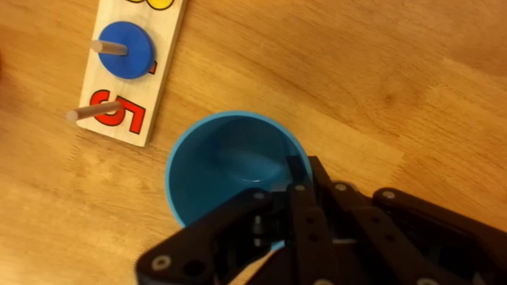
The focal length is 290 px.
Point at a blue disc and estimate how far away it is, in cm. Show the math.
Location: (129, 66)
Edge pixels: (126, 78), (127, 21)
Size in the image = √((127 - 126)² + (78 - 21)²) = 57 px
True size ≈ 3.8 cm
Depth = focal length × true size / size in the image = 290 × 3.8 / 57 = 19.3 cm
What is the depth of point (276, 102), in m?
0.227
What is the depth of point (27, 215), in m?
0.259
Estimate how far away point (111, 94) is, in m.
0.220
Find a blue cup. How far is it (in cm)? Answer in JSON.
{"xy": [231, 151], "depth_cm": 22.3}
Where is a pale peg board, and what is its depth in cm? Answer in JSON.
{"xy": [140, 90], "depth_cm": 21.8}
